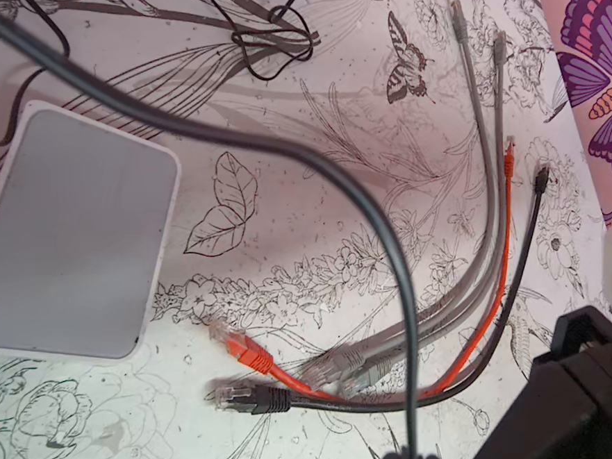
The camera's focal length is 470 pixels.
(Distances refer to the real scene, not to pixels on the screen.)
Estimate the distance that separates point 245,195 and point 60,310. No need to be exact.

around 12 cm

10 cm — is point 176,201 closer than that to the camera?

no

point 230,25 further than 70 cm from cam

no

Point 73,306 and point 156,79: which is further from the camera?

point 156,79

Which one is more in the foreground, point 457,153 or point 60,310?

point 60,310

